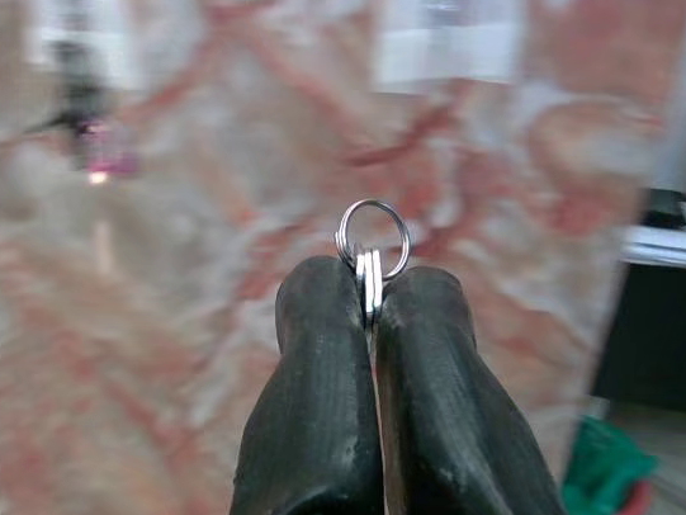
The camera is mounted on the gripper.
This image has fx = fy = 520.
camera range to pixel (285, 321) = 8 cm.
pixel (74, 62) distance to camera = 39 cm.
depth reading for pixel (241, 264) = 43 cm.
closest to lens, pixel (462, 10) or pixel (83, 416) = Pixel (462, 10).
